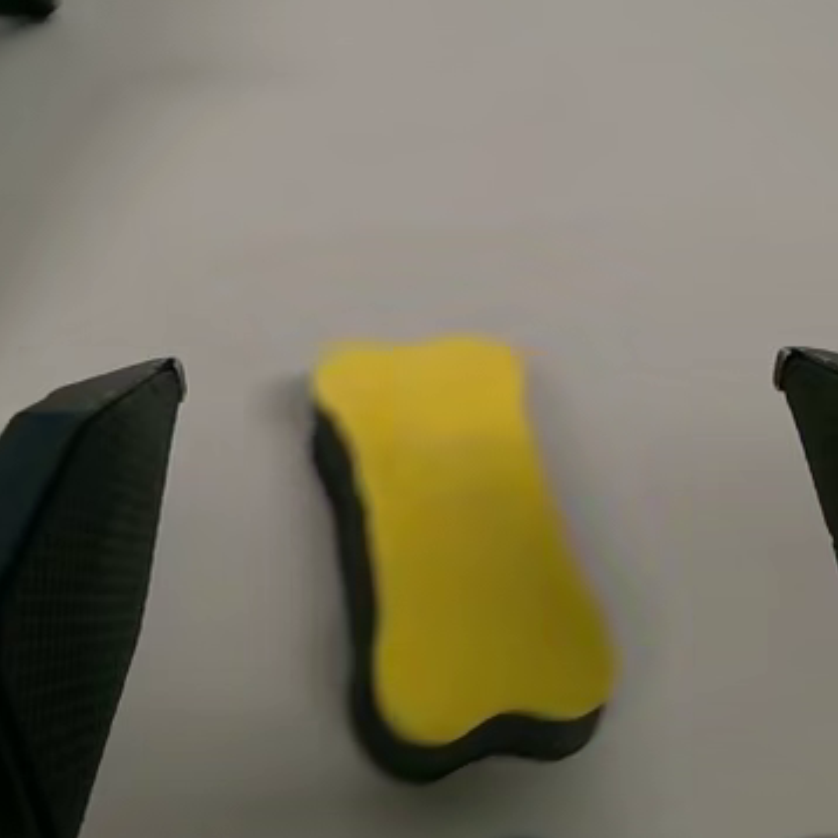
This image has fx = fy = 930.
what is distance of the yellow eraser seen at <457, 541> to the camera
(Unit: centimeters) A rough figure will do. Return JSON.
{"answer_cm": 14}

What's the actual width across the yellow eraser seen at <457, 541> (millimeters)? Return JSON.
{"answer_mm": 38}

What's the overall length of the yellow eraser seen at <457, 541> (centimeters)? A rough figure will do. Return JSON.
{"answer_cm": 7}

